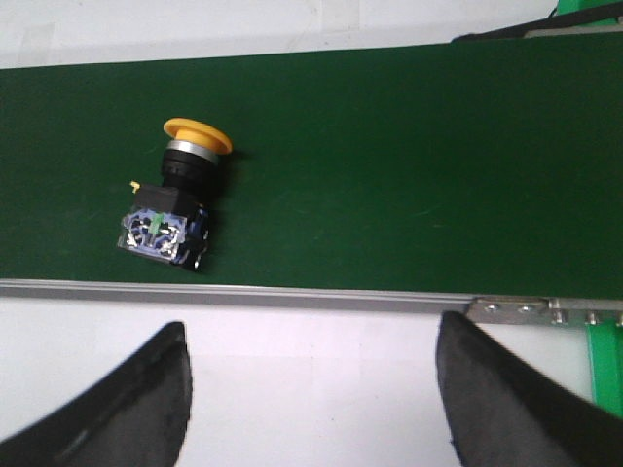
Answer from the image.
- Given the surface at <193, 363> and the surface at <603, 294>, return the one closer to the camera.
- The surface at <603, 294>
- Which has the lower depth value, the button at <175, 199> or the surface at <277, 377>?
- The button at <175, 199>
- I wonder if the belt at <409, 165> is further away from the camera than the surface at <177, 341>. (yes/no)
- Yes
- Could you work out the distance between the belt at <409, 165> and the button at <175, 199>? No need to be exact. Don't use digits.
- One hundred twenty-six millimetres
